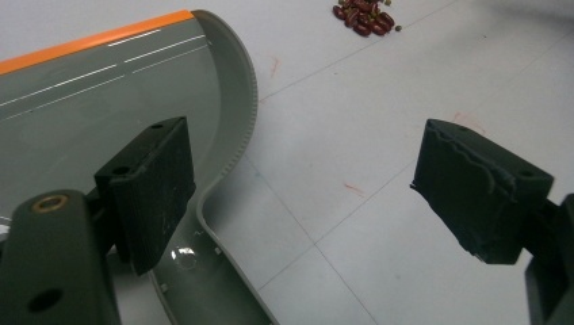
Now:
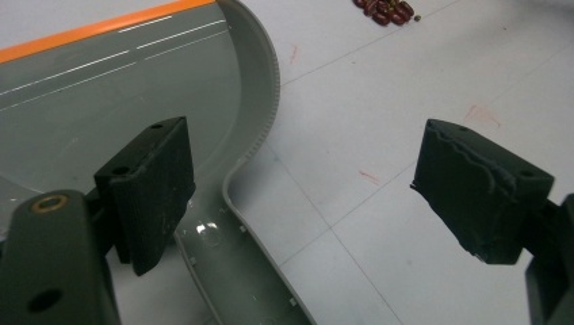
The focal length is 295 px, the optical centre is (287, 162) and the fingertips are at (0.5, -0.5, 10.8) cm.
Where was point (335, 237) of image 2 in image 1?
[320, 254]
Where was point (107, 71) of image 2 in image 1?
[97, 84]
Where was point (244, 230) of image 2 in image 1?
[219, 252]
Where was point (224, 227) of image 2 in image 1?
[199, 250]
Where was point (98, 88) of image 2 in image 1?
[87, 102]
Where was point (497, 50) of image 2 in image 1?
[478, 58]
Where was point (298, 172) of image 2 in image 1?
[280, 187]
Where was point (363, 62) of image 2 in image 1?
[345, 73]
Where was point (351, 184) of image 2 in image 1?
[336, 198]
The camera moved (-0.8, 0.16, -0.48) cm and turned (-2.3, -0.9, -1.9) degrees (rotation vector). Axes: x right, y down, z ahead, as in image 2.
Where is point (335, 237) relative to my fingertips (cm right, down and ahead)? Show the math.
Same point in image 1: (320, 254)
Lens distortion: small
Corrected for the turn = (320, 254) rotated by (2.3, 0.9, 1.9) degrees = (321, 242)
Shift in x = 321 - 335 = -14 px
Pixels from centre = 321 - 287 = 34 px
Depth = (focal length · move right - pixels from centre · move ahead) / shift = (295 · (-0.8) - 34 · (-0.48)) / (-14) = (-236 - (-16.32)) / (-14) = -219.68 / (-14) = 15.7 cm
Right of the camera = (x - centre x) · depth / focal length = (335 - 287) · 15.7 / 295 = 2.6 cm
Down from the camera = (y - centre y) · depth / focal length = (237 - 162) · 15.7 / 295 = 4.0 cm
From the fingertips = (right, down, depth) - fingertips = (2.6, 4.0, 15.7) - (0.5, -0.5, 10.8) = (2.1, 4.5, 4.9) cm
Between the fingers? no
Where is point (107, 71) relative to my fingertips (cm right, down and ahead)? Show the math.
Same point in image 1: (97, 84)
Lens distortion: small
Corrected for the turn = (97, 84) rotated by (2.3, 0.9, 1.9) degrees = (104, 66)
Shift in y = 66 - 71 = -5 px, too small to triangulate
Depth ≈ 17.9 cm
Right of the camera = (x - centre x) · depth / focal length = (107 - 287) · 17.9 / 295 = -10.9 cm
Down from the camera = (y - centre y) · depth / focal length = (71 - 162) · 17.9 / 295 = -5.5 cm
From the fingertips = (right, down, depth) - fingertips = (-10.9, -5.5, 17.9) - (0.5, -0.5, 10.8) = (-11.4, -5.0, 7.1) cm
Between the fingers? no
